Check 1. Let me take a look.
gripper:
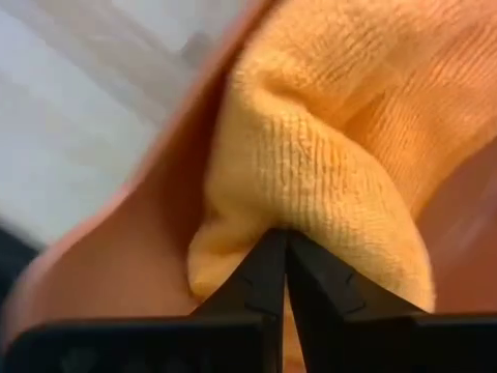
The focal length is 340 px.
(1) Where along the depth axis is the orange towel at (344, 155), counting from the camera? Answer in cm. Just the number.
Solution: 9.2
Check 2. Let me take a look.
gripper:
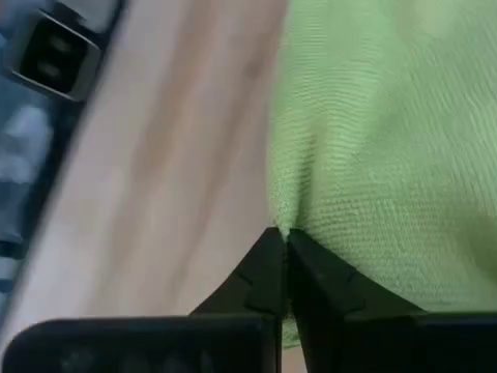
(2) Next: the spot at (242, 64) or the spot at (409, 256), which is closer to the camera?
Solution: spot at (409, 256)
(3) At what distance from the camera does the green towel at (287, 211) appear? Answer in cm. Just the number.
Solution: 10.8
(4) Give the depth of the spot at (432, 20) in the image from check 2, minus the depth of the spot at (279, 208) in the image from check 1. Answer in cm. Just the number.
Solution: 2.7
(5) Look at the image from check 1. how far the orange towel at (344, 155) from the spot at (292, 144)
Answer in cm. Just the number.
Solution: 1.5
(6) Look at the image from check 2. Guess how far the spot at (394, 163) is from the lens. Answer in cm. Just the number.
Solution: 10.8
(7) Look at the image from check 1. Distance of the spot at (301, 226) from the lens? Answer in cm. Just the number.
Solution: 9.4
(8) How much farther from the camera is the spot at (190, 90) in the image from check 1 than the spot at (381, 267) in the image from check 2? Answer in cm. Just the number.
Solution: 3.0
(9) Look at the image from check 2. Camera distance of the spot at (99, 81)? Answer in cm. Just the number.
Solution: 24.9
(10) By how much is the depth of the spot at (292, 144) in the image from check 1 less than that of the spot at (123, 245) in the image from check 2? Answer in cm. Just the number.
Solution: 10.6
